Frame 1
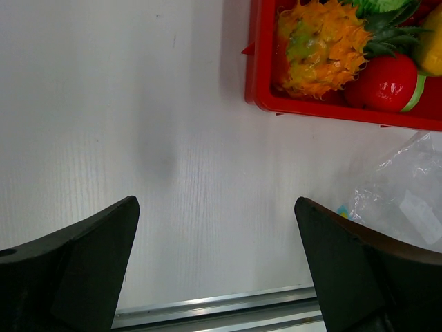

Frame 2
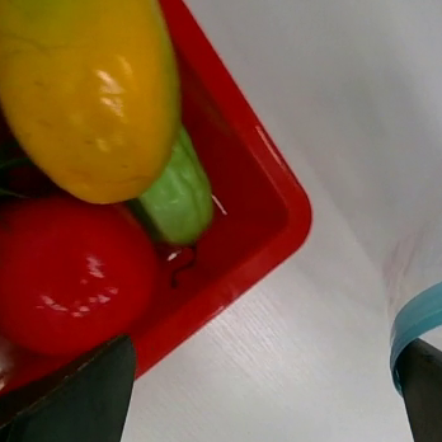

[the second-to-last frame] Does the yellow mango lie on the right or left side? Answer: right
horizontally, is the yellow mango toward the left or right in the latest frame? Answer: left
